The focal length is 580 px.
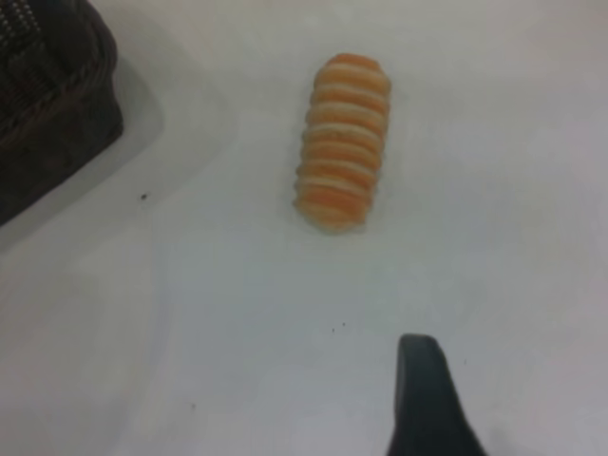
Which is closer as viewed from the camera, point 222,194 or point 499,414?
point 499,414

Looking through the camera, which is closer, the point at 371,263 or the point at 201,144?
the point at 371,263

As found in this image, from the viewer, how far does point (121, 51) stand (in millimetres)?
529

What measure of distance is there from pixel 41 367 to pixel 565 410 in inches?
14.44

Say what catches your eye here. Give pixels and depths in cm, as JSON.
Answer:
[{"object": "basket", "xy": [47, 104], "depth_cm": 39.9}, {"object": "bread", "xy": [342, 142], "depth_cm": 42.4}]

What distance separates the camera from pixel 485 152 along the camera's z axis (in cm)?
45.4

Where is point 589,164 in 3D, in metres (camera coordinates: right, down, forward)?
(0.220, -0.052, 0.441)

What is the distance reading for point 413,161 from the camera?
0.46m

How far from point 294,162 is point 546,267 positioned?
0.20m

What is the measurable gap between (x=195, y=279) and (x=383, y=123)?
0.613 feet

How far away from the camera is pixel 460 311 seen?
411 millimetres

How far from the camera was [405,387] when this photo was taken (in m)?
0.10

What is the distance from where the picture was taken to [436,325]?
409 mm

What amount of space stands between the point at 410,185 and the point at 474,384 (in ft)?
0.51

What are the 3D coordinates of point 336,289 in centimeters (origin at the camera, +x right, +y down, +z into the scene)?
(2.8, 4.2, 42.7)

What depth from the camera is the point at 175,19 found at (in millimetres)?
535

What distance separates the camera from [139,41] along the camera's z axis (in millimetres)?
531

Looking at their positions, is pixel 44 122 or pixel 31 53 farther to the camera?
pixel 31 53
